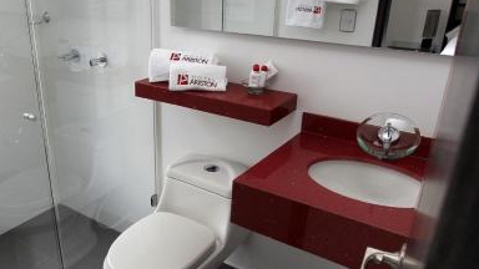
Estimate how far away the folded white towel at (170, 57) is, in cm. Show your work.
Endpoints: (147, 63), (217, 63)
Physical size ≈ 30.7 cm
Size in the image = 217 - 147 = 70 px
Focal length ≈ 430 px
Depth = focal length * physical size / size in the image = 430 * 30.7 / 70 = 188.6 cm
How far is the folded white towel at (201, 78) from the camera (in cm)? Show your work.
Endpoints: (169, 76), (226, 77)
Physical size ≈ 24.3 cm
Size in the image = sqrt((226 - 169)^2 + (77 - 76)^2) = 57 px
Depth = focal length * physical size / size in the image = 430 * 24.3 / 57 = 183.3 cm
